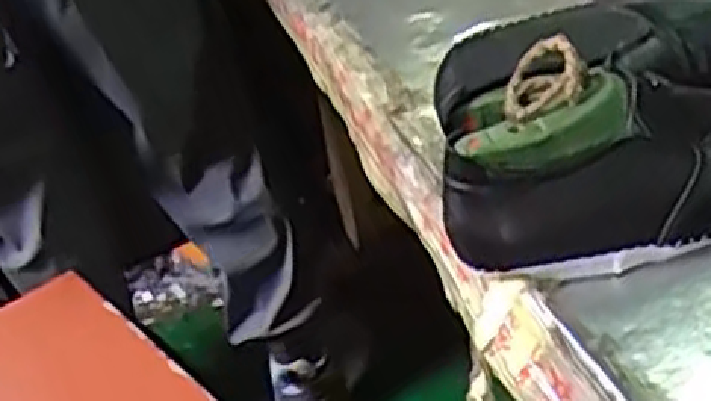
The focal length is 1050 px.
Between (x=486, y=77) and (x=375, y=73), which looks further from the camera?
(x=375, y=73)

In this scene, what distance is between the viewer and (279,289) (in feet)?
4.64

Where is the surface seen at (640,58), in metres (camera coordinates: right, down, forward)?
(0.192, -0.096, 0.704)

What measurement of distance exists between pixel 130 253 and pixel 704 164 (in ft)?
3.48

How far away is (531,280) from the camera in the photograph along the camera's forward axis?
61.1 cm

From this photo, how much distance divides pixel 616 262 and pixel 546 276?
0.04 metres

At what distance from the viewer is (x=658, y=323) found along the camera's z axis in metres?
0.58

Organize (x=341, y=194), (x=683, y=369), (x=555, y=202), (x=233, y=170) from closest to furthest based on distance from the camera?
(x=683, y=369) → (x=555, y=202) → (x=233, y=170) → (x=341, y=194)

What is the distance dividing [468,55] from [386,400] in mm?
852

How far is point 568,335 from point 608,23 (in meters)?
0.26

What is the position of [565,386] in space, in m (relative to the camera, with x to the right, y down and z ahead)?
(0.113, 0.100, 0.561)

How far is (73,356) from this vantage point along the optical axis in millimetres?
838

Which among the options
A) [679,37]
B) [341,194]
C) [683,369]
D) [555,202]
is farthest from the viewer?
[341,194]

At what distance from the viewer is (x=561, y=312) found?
60.4 centimetres

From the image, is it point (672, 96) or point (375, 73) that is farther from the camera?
point (375, 73)

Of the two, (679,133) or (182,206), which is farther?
(182,206)

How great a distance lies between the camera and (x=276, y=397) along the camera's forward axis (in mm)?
1452

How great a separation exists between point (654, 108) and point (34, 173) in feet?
3.04

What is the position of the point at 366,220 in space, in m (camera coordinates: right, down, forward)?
(0.021, 0.037, 1.976)

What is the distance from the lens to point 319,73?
3.230 feet

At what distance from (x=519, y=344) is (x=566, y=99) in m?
0.14

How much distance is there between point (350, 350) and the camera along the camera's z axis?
57.82 inches

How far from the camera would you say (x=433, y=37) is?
3.065ft
